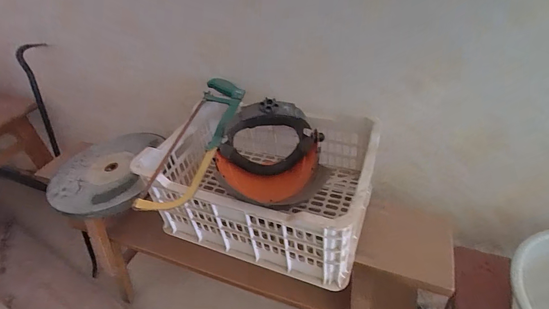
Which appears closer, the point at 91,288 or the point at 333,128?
the point at 333,128

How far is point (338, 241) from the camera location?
1.688ft

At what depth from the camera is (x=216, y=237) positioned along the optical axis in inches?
27.58

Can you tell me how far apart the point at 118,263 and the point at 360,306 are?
877mm

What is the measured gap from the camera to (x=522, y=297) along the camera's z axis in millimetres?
645

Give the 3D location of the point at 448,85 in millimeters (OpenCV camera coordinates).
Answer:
(403, -160, 717)

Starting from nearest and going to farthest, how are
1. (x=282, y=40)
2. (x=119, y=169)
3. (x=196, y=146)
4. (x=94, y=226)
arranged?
(x=282, y=40)
(x=196, y=146)
(x=119, y=169)
(x=94, y=226)

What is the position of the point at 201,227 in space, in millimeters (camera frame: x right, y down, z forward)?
(-163, 164, 690)

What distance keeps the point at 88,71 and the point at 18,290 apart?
1.048 metres

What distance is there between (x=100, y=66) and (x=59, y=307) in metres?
1.008

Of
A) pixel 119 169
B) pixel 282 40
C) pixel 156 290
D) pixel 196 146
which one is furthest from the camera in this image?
pixel 156 290

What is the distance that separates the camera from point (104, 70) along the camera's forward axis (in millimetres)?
1207

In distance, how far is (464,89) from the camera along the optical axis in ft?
2.354

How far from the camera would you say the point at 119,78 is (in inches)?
47.41

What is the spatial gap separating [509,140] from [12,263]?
209.4 cm

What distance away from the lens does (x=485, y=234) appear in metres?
0.834

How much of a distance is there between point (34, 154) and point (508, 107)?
1.798 meters

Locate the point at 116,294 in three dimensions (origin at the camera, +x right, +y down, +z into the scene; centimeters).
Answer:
(-69.8, 61.9, 136.0)

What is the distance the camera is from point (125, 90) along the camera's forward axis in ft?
4.016

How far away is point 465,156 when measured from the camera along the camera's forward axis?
79.0 cm

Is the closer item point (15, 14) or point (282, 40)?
point (282, 40)

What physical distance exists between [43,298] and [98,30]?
1.149 metres

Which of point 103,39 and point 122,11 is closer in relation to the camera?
point 122,11
